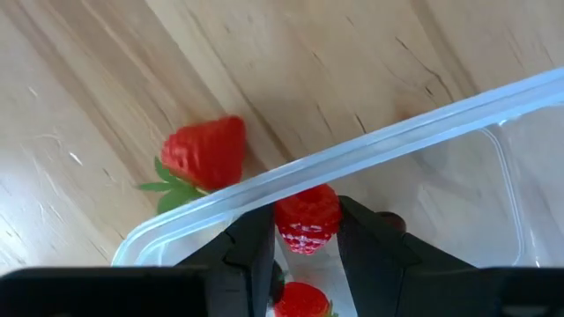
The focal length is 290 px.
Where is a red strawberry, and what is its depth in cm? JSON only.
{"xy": [307, 218], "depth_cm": 9.4}
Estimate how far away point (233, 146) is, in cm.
10.9
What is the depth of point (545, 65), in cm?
11.6
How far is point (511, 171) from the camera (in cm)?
12.5
